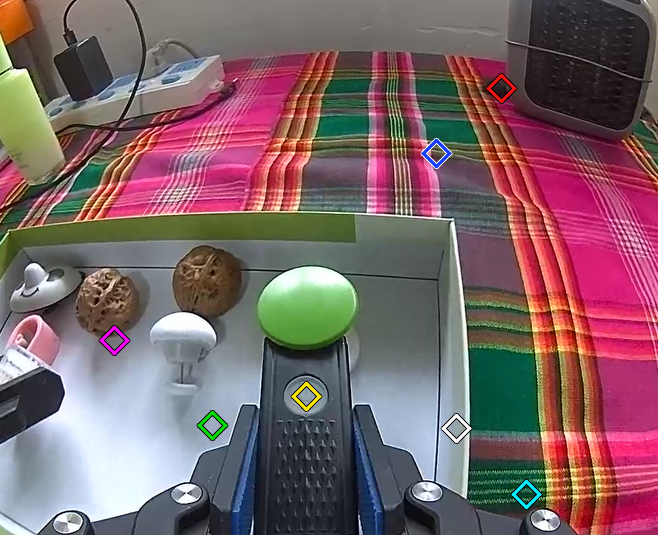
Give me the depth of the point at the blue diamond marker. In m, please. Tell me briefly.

Around 0.234 meters.

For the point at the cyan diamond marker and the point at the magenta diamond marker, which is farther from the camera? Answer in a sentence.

I'd go with the point at the magenta diamond marker.

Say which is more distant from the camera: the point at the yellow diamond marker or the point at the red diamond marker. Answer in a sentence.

The point at the red diamond marker is the farther one.

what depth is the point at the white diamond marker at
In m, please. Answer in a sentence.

It's 0.100 meters away.

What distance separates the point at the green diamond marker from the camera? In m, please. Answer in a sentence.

That's 0.133 meters.

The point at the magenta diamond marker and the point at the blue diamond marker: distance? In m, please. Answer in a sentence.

The distance is about 0.209 meters.

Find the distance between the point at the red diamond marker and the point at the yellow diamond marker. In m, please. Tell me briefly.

About 0.327 meters, straight-line.

